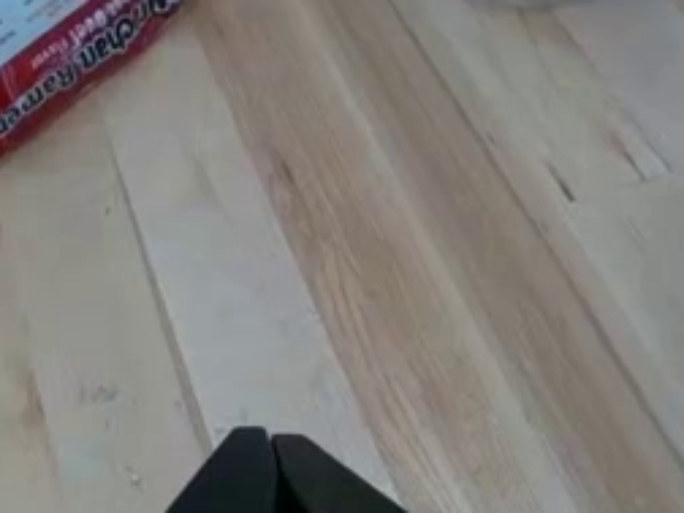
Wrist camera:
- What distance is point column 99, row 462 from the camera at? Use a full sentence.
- By my estimate, point column 99, row 462 is 23.6 centimeters from the camera.
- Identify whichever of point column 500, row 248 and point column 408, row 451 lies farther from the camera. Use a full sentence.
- Of point column 500, row 248 and point column 408, row 451, the one farther from the camera is point column 500, row 248.
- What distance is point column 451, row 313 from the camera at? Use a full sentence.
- Measured from the camera, point column 451, row 313 is 27.7 centimeters away.
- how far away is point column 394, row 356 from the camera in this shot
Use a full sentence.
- In this image, the depth of point column 394, row 356 is roughly 26.6 centimeters.
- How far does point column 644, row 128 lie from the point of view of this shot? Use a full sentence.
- The picture puts point column 644, row 128 at a depth of 32.7 centimeters.
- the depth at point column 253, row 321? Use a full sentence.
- The camera is separated from point column 253, row 321 by 26.8 centimeters.
